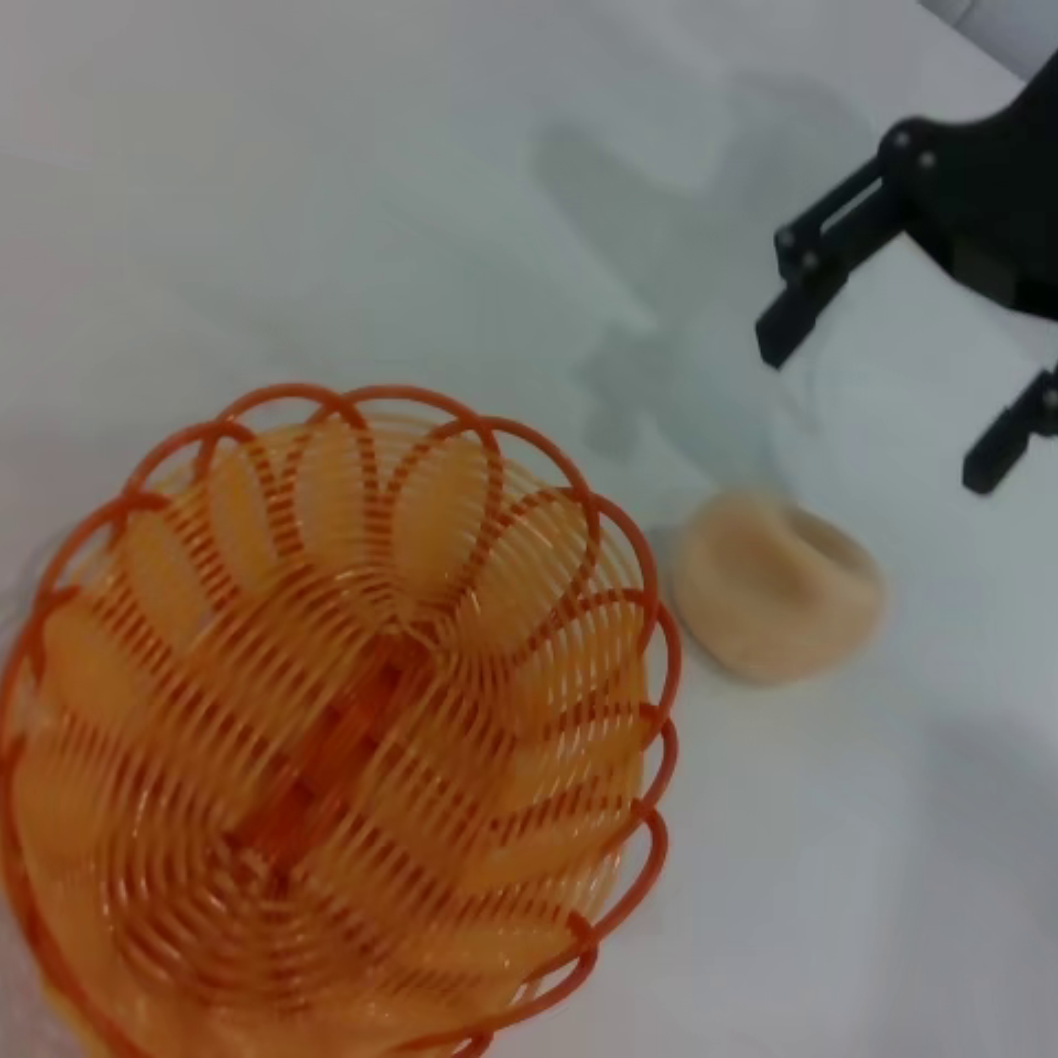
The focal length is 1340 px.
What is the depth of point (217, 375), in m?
0.370
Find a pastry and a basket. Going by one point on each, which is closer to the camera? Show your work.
Pastry: at (776, 583), depth ~ 37.1 cm
Basket: at (331, 739), depth ~ 29.9 cm
Compare the depths: 29.9 < 37.1
Closer: basket
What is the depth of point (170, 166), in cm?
41.1
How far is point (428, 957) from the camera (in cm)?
28.2
